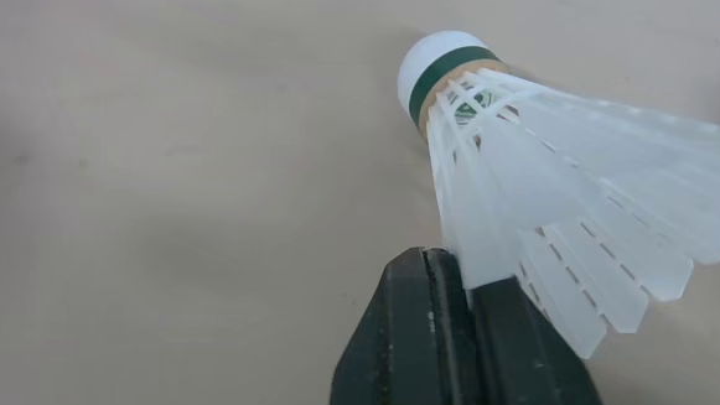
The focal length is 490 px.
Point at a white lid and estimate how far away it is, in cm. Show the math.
Position in the image: (439, 42)
Opposite edges: (398, 88), (465, 34)
Size in the image = √((465 − 398)² + (88 − 34)²) = 86 px
Physical size ≈ 2.3 cm
Depth = focal length × physical size / size in the image = 490 × 2.3 / 86 = 13.1 cm
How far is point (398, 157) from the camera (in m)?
0.13
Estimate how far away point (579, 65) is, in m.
0.15
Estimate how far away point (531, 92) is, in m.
0.12
